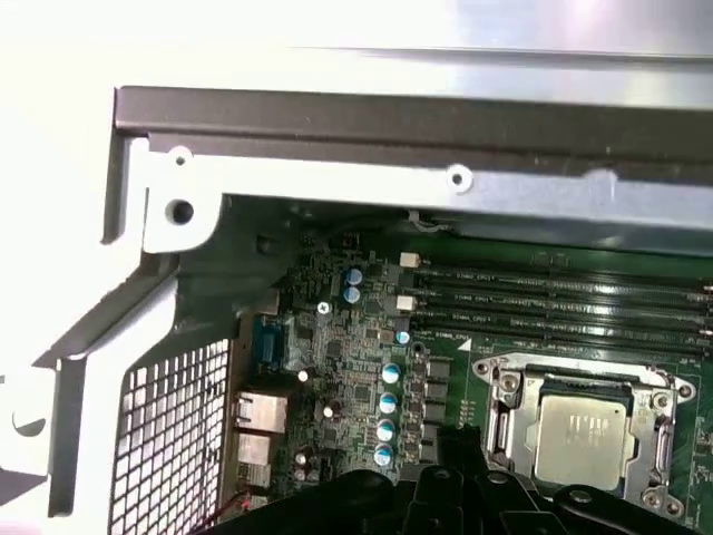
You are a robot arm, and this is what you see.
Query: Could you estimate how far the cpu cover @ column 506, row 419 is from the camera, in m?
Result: 0.212
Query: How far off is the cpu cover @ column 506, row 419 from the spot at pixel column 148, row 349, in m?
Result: 0.173
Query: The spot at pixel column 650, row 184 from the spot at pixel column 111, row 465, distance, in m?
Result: 0.123
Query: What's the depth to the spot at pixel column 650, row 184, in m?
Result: 0.071
